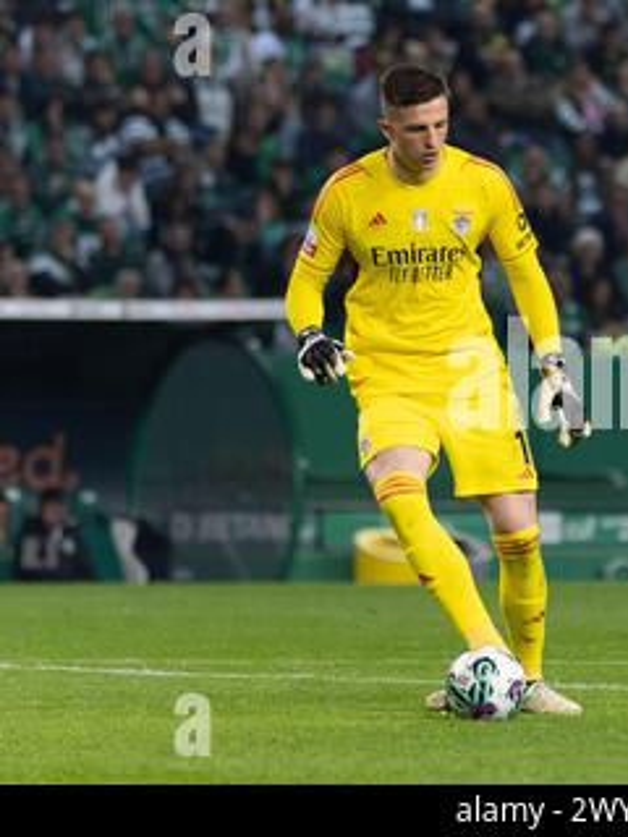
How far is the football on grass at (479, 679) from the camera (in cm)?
1207.8
